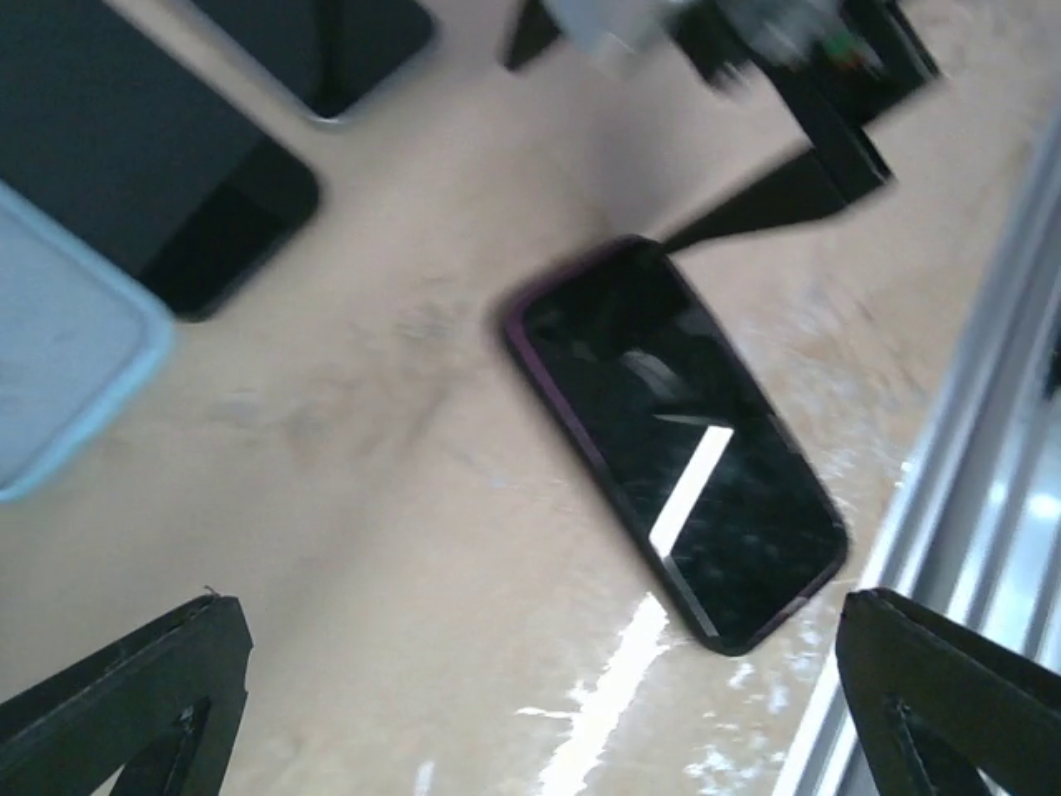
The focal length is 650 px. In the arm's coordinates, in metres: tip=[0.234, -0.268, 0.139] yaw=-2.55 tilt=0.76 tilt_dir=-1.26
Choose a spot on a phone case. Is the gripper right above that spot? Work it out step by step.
Phone case: pixel (509, 315)
Spot straight below the gripper: (444, 606)
Offset right in the picture ≈ 0.019 m
Offset up in the picture ≈ 0.098 m
Picture right, in the arm's axes = (cos(yaw), sin(yaw)) = (cos(-2.55), sin(-2.55)) = (-0.830, -0.558)
Picture up, in the arm's axes = (-sin(yaw), cos(yaw)) = (0.558, -0.830)
Move = offset right × picture right + offset up × picture up = 0.019 × (-0.830, -0.558) + 0.098 × (0.558, -0.830) = (0.039, -0.092) m
Goal = tip + move = (0.234, -0.268) + (0.039, -0.092) = (0.273, -0.360) m
Length of the move = √(0.039² + (-0.092)²) = 0.100 m
Lined up (within 0.02 m)? 0.100 ≥ 0.02, so no
